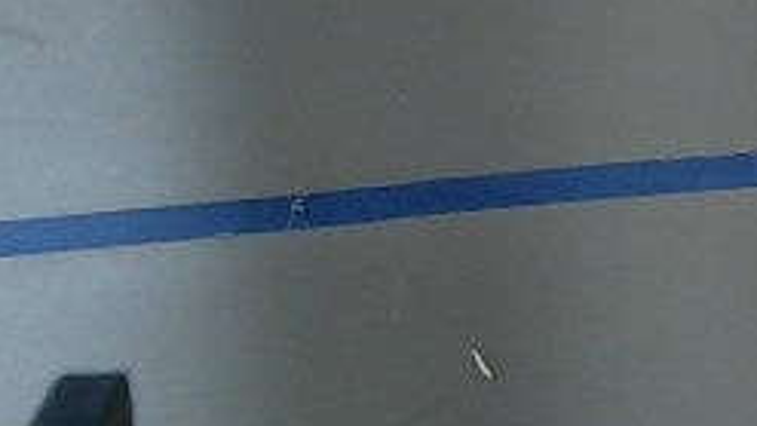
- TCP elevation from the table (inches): 8.6
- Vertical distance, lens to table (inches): 14.4
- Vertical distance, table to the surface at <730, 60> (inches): 0.0
